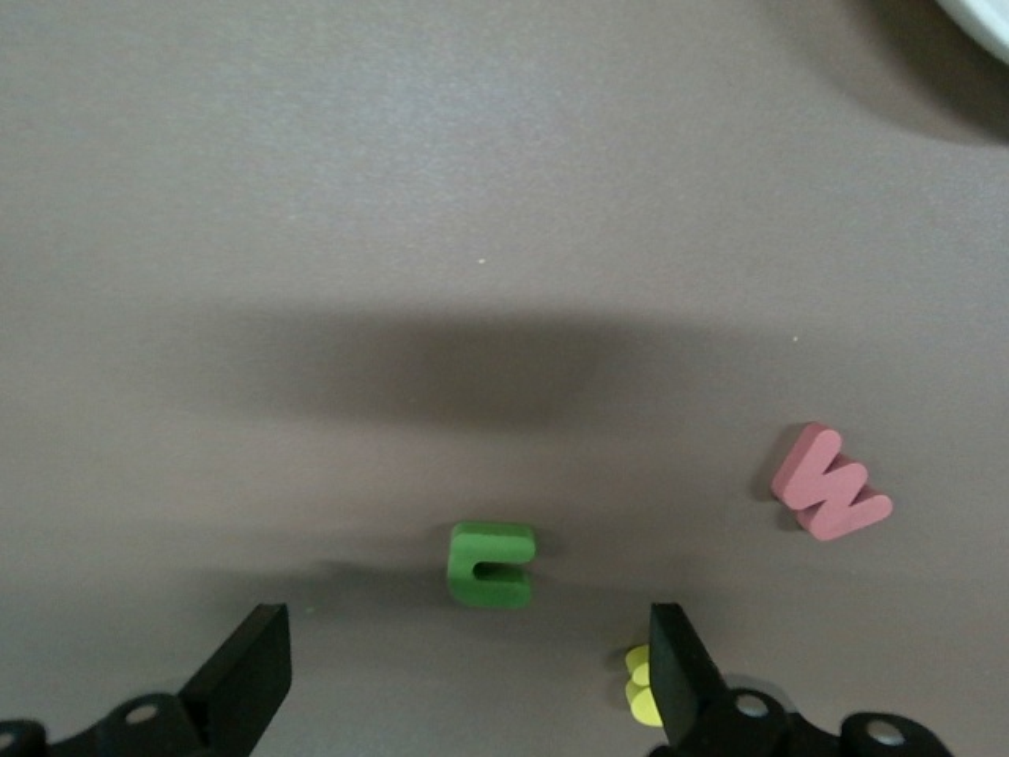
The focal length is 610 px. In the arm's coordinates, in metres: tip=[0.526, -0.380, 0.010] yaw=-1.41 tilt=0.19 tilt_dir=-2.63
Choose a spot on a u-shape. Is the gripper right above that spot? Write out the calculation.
U-shape: pixel (492, 563)
Where the gripper would land: (470, 591)
Error right in the picture ≈ 0.007 m
Error up in the picture ≈ 0.004 m
Picture right, in the arm's axes = (cos(yaw), sin(yaw)) = (cos(-1.41), sin(-1.41)) = (0.160, -0.987)
Picture up, in the arm's axes = (-sin(yaw), cos(yaw)) = (0.987, 0.160)
Move = error right · picture right + error up · picture up = 0.007 · (0.160, -0.987) + 0.004 · (0.987, 0.160) = (0.005, -0.006) m
Goal = tip + move = (0.526, -0.380) + (0.005, -0.006) = (0.531, -0.386) m
Distance to move = √(0.005² + (-0.006)²) = 0.008 m
Lined up (within 0.02 m)? 0.008 < 0.02, so yes
